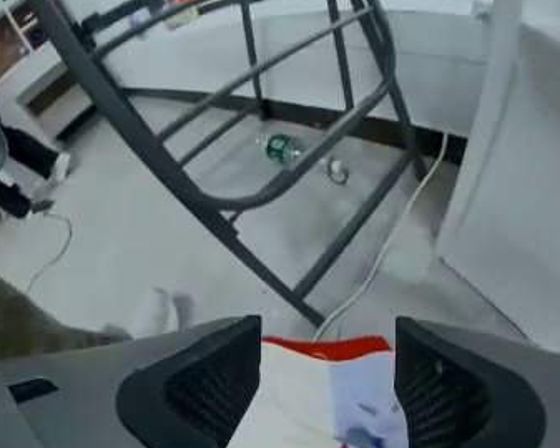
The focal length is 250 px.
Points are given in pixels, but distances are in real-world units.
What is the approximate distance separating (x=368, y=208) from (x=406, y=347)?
1.377 ft

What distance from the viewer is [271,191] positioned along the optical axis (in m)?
0.323

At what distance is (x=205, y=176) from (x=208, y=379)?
858 mm

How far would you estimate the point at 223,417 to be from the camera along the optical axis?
77 mm

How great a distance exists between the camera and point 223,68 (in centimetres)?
87.8

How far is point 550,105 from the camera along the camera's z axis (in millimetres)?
109

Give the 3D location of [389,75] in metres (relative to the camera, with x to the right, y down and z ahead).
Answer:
(0.197, -0.276, 0.384)

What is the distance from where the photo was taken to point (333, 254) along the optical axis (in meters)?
0.447

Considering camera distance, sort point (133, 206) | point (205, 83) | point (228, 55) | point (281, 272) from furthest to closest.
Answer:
1. point (205, 83)
2. point (133, 206)
3. point (228, 55)
4. point (281, 272)

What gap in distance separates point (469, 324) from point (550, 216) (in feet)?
0.973

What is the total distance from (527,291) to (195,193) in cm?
46.2

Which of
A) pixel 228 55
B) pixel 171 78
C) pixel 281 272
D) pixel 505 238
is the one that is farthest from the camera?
pixel 171 78

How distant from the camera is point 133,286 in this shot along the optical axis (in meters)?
0.698

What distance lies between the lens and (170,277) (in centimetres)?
67.2

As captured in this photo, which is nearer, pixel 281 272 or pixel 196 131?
pixel 281 272

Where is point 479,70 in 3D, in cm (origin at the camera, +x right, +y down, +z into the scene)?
(37.3, -29.3, 32.9)

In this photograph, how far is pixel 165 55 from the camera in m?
1.090

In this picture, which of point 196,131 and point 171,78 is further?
point 171,78

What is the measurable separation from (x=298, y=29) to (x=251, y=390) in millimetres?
728

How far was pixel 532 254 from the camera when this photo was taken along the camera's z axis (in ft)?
0.681

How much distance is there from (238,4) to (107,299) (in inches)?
50.53

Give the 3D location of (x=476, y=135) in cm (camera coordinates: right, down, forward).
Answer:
(20.7, -9.3, 20.5)

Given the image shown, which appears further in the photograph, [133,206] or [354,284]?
[133,206]
